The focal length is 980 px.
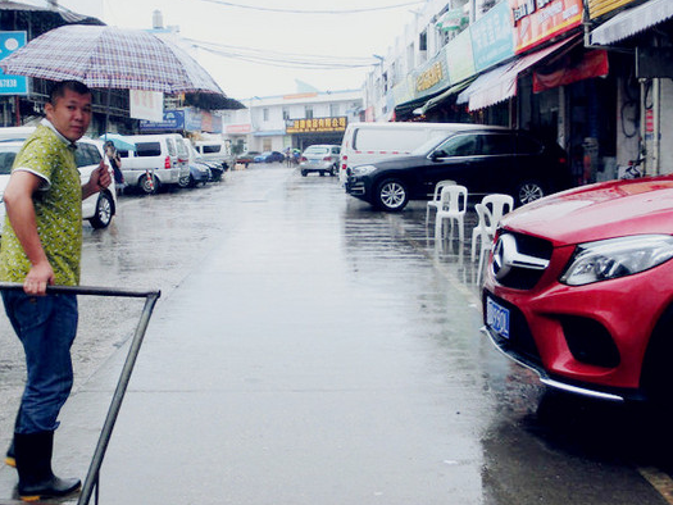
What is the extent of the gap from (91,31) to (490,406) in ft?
10.1

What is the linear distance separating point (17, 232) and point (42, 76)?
135 centimetres

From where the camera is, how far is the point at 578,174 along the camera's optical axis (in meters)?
20.6

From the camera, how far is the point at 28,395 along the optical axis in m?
3.73

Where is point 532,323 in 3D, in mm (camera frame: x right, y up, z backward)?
(978, -354, -4949)

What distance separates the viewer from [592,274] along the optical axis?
473 cm

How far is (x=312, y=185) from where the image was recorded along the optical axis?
35226mm

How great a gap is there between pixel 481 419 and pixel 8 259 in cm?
282

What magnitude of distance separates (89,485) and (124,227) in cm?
1494

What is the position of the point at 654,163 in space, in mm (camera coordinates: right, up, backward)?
(4979, 1408, -15546)

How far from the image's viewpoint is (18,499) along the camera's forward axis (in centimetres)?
366

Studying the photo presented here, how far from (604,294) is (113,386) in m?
3.17

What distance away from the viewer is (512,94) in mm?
17511

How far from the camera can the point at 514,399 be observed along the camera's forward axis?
19.4 ft

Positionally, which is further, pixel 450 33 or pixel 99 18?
pixel 99 18

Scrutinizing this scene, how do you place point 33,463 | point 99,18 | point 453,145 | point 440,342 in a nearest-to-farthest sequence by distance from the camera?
point 33,463 < point 440,342 < point 453,145 < point 99,18

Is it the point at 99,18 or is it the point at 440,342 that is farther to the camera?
the point at 99,18

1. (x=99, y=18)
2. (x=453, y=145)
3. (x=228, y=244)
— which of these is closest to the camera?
(x=228, y=244)

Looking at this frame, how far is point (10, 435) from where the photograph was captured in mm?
5199

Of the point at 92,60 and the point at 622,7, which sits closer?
the point at 92,60

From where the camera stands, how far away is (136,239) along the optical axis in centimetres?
1565

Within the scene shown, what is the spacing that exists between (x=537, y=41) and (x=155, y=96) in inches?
1253

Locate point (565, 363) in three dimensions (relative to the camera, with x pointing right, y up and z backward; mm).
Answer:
(1105, -533, -4793)
